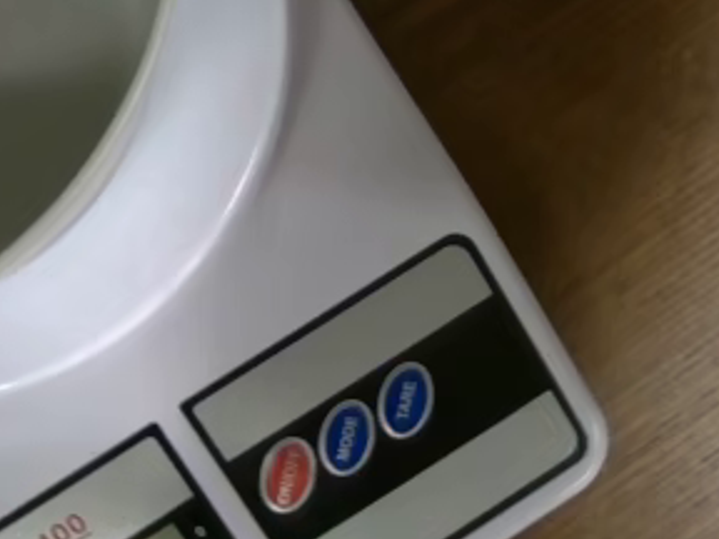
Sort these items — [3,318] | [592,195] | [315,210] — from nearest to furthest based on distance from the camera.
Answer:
[3,318] < [315,210] < [592,195]

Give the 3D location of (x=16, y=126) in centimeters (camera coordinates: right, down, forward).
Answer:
(-6.1, -2.6, 14.5)

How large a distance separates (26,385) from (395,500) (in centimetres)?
7.7

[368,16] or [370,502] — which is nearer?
[370,502]

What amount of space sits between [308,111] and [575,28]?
73 mm

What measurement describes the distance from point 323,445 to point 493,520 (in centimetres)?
4.0

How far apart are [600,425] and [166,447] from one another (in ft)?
0.301

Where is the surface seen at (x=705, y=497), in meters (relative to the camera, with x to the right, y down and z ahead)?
(0.081, 0.054, 0.188)

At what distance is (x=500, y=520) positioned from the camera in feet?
0.557

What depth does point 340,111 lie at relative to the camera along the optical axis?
169mm

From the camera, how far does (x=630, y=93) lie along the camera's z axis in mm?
197

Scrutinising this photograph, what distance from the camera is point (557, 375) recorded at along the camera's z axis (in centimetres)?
17.1

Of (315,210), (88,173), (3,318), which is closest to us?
(88,173)

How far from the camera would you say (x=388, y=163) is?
0.553 feet

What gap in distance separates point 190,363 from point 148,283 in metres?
0.021

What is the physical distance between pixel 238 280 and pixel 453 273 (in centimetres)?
4.4

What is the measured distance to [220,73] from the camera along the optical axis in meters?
0.153

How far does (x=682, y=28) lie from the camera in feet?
0.654

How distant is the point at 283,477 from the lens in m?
0.164

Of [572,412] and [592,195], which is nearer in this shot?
[572,412]

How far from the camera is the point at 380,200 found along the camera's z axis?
168 mm

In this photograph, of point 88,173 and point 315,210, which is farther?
point 315,210

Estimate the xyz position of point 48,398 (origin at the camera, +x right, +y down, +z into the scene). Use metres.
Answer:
(-0.062, 0.026, 0.159)
